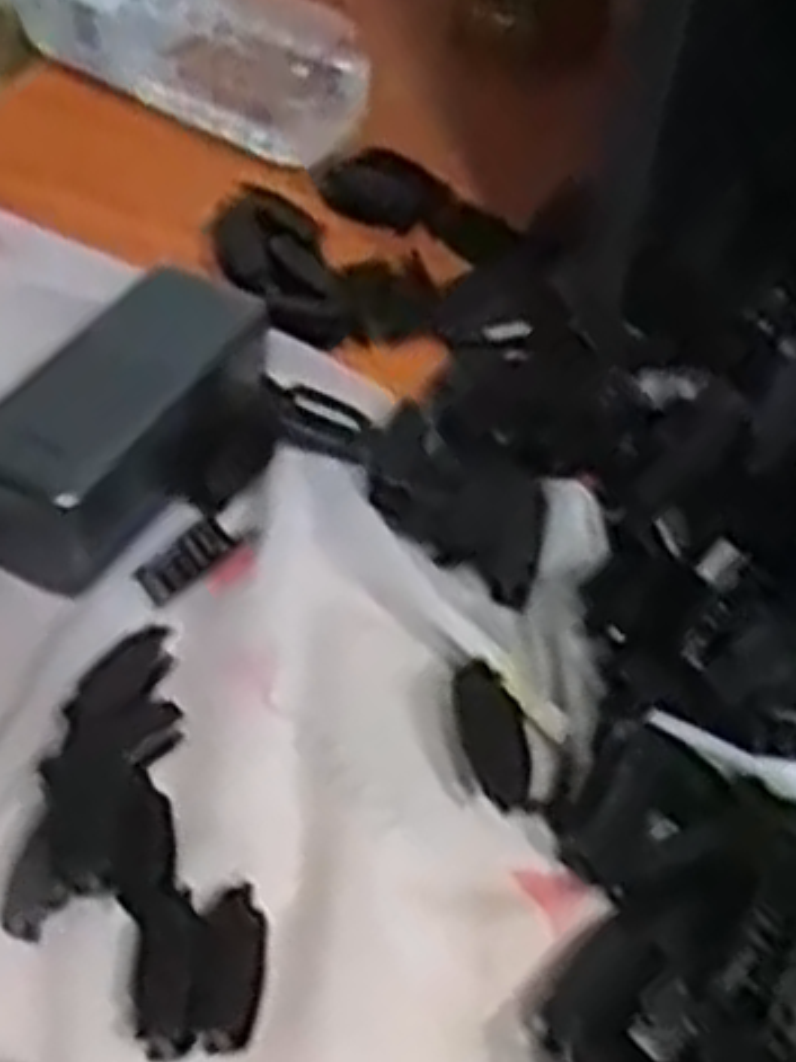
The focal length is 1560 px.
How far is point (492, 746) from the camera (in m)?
0.502
